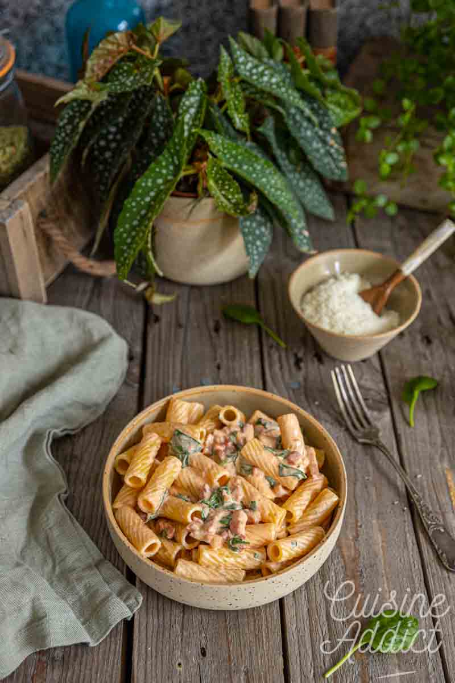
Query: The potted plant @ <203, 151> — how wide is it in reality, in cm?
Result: approx. 25.0 cm
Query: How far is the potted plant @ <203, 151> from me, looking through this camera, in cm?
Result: approx. 92.6 cm
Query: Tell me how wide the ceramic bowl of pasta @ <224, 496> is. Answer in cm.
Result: approx. 17.1 cm
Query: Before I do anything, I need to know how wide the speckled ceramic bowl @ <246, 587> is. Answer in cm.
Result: approx. 16.4 cm
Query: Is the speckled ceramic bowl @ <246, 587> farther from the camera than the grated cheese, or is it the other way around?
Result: the grated cheese
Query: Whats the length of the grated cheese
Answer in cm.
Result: approx. 8.4 cm
